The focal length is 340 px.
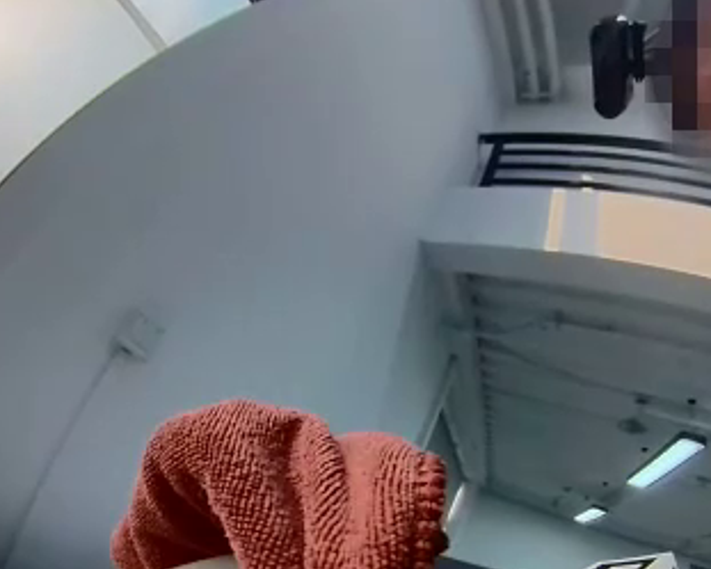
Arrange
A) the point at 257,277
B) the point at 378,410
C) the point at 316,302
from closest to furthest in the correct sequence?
the point at 257,277, the point at 316,302, the point at 378,410

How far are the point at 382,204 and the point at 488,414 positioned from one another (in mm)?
2753

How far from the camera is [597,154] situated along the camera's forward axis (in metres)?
1.919

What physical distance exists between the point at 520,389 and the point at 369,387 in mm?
1840

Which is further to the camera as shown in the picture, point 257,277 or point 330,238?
point 330,238

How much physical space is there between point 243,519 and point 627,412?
9.909ft

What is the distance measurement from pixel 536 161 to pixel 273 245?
1.891 metres

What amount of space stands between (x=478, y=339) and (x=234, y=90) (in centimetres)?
220.6

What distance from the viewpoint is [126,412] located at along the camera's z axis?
58.1 centimetres

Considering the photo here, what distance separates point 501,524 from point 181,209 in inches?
224.45

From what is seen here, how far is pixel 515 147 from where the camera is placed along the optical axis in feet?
7.311

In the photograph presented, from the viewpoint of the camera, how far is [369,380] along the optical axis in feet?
4.642

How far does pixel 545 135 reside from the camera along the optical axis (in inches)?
84.20

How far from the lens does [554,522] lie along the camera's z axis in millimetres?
3932

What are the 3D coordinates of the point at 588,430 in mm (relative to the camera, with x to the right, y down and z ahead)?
(2061, 1154, 2517)

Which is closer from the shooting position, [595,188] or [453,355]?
[595,188]

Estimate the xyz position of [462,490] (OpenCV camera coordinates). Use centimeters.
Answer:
(169.2, 300.9, 446.1)

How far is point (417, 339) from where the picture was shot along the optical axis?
180.7cm

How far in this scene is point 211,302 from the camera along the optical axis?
758 millimetres

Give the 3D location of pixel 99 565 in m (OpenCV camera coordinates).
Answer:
(-0.571, 0.586, 0.471)

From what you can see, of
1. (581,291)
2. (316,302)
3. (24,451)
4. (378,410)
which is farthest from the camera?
(581,291)

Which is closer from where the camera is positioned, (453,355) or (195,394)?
(195,394)

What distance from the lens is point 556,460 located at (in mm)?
3189
